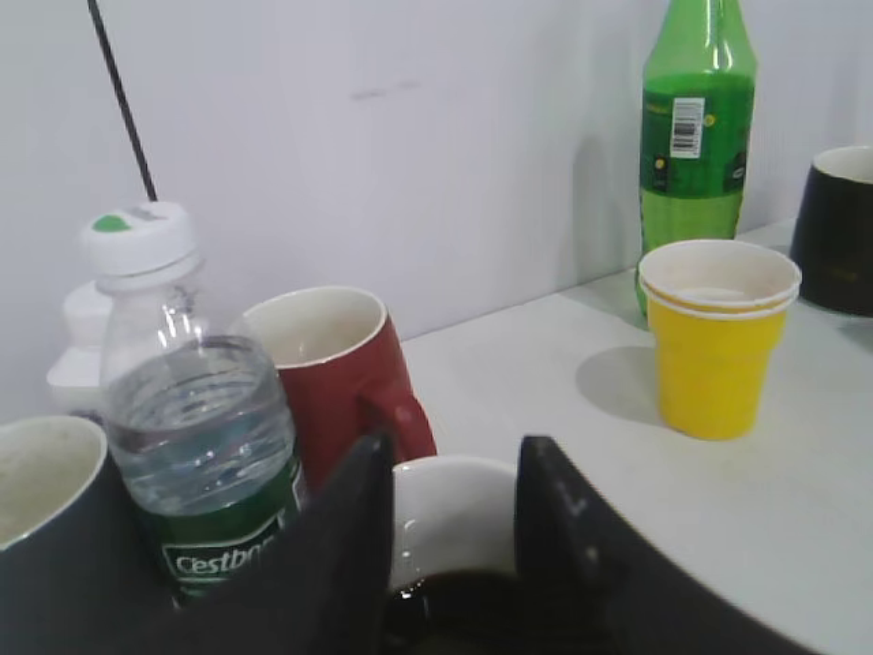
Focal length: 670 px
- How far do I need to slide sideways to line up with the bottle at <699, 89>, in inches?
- 5.3 inches to the right
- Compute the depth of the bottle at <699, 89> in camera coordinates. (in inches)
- Approximately 14.1 inches
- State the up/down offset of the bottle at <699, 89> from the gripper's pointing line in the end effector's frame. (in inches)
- 2.1 inches up
